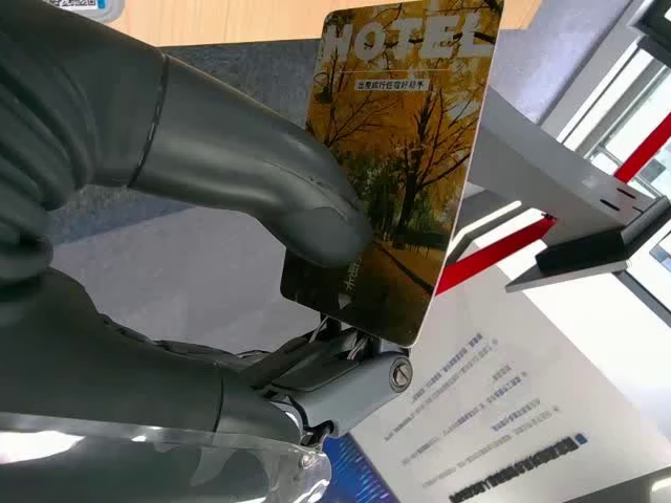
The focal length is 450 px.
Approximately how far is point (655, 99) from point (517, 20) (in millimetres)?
3985

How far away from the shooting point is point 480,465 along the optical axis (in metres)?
3.968

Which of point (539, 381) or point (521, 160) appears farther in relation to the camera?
point (539, 381)

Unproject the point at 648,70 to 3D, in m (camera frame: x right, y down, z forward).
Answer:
(2.520, -1.459, 3.469)

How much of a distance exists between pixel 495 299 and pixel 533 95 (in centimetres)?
149.7

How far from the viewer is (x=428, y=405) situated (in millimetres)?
4285

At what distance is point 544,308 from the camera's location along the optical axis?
322.3 cm

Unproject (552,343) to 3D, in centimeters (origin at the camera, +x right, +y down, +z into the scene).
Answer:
(156.9, 66.4, 315.8)

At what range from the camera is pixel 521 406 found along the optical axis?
3489 millimetres

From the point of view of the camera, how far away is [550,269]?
1.092 meters

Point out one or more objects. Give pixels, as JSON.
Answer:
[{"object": "hotel room key card", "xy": [396, 158]}]

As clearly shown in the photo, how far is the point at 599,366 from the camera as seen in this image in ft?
9.789

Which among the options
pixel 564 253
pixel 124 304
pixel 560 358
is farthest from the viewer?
pixel 560 358

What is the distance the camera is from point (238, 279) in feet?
7.672

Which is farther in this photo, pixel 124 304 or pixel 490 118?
pixel 124 304

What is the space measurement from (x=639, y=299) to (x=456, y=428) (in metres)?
1.959

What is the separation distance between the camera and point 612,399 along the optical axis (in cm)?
293.7

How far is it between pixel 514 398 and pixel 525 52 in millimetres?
2560
